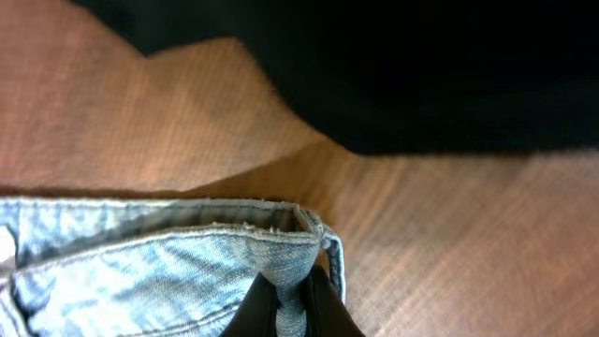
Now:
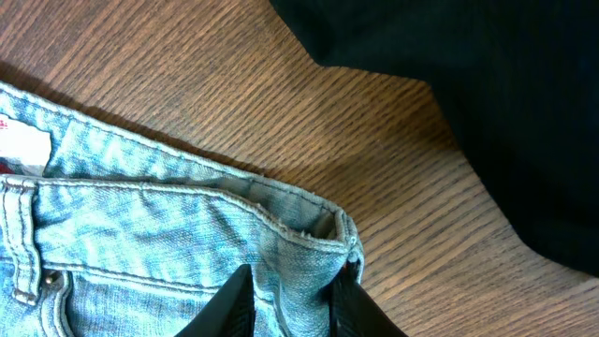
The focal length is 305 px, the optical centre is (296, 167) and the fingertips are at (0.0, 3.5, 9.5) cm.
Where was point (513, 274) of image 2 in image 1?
[455, 187]
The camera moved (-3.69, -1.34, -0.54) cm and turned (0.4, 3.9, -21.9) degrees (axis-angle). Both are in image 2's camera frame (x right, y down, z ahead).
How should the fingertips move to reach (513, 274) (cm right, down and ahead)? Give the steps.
Match in image 1: (455, 187)
Lens distortion: small
Without the rotation = (455, 187) rotated by (-0.4, -3.9, 21.9) degrees = (412, 241)
Parallax in x = 412 - 513 = -101 px
Pixels from centre = 412 - 296 = 116 px
Depth = (focal length · move right - pixels from centre · move ahead) / parallax = (305 · (-3.69) - 116 · (-0.54)) / (-101) = (-1125.45 - (-62.64)) / (-101) = -1062.81 / (-101) = 10.5 cm
Right of the camera = (x - centre x) · depth / focal length = (513 - 296) · 10.5 / 305 = 7.5 cm
Down from the camera = (y - centre y) · depth / focal length = (274 - 167) · 10.5 / 305 = 3.7 cm
From the fingertips = (right, down, depth) - fingertips = (7.5, 3.7, 10.5) - (0.0, 3.5, 9.5) = (7.5, 0.2, 1.0) cm
Would closing now pinch that exact spot? no
